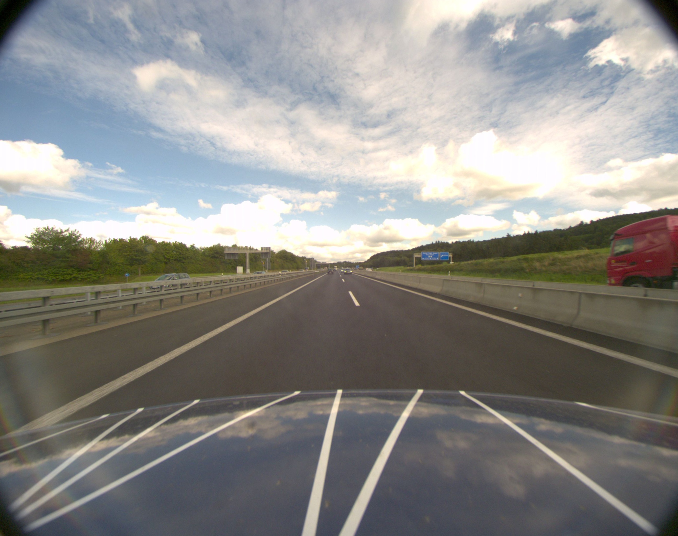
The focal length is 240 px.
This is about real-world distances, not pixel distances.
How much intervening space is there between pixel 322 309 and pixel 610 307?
8.00 metres

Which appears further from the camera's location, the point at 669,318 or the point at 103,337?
the point at 103,337

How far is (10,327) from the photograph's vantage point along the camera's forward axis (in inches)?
204

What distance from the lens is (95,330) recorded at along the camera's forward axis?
7.18 metres

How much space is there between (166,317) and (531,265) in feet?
128

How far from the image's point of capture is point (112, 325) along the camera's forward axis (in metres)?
7.89

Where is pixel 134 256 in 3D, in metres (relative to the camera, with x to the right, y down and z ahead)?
(-36.73, -2.46, 42.45)

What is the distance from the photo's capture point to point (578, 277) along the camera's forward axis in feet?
78.0

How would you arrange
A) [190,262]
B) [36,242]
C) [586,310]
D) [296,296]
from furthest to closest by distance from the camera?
[190,262]
[36,242]
[296,296]
[586,310]

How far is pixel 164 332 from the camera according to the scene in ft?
22.0

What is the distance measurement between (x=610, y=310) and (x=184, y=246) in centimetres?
9105

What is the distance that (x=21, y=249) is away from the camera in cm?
4594

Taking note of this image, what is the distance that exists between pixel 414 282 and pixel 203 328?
13.8 meters

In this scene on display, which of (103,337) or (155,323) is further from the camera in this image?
(155,323)

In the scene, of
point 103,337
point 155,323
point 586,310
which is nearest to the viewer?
point 586,310

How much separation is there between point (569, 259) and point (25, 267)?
86819 mm

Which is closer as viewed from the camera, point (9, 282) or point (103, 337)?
point (103, 337)

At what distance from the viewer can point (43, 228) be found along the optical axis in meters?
49.2

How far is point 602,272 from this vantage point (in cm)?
2266

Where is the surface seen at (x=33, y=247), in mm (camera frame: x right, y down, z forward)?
(-60581, -4580, 46944)

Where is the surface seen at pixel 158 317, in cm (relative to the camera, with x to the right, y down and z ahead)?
(-688, 177, 899)

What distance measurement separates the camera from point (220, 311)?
1000 cm

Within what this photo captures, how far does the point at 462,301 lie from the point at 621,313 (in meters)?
5.58
